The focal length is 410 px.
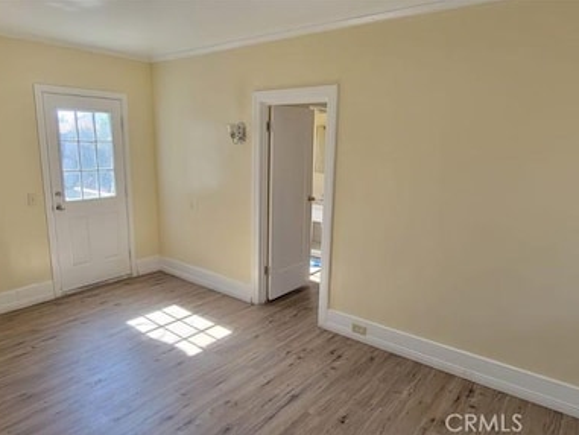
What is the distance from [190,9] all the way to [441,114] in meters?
1.86

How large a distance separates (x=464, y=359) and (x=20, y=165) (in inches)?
160

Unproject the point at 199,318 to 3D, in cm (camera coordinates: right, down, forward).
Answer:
(-83, 93, 372)

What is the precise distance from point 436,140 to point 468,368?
1.59 metres

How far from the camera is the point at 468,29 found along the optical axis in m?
2.56

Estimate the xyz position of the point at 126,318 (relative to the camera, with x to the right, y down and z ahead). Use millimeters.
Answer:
(-1486, 921, 3666)

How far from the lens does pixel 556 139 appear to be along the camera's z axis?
238 cm

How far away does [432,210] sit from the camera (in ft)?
9.40

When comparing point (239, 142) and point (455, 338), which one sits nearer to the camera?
point (455, 338)

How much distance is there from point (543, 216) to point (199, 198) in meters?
3.17

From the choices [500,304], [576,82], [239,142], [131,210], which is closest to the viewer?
[576,82]

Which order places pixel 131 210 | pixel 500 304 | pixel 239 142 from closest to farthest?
pixel 500 304 < pixel 239 142 < pixel 131 210

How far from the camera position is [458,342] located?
2.92 meters

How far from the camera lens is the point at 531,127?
2.44 m

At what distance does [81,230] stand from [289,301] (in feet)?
7.57

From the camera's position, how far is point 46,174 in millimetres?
3848

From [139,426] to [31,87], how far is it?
3117 mm

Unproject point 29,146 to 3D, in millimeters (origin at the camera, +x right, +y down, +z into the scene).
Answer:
(-2422, -657, 3712)

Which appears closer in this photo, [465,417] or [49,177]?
[465,417]

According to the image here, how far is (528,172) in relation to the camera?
2490 mm

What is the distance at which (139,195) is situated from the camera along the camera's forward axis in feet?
15.5

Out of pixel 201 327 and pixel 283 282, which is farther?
pixel 283 282

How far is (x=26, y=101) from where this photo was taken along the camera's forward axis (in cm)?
363
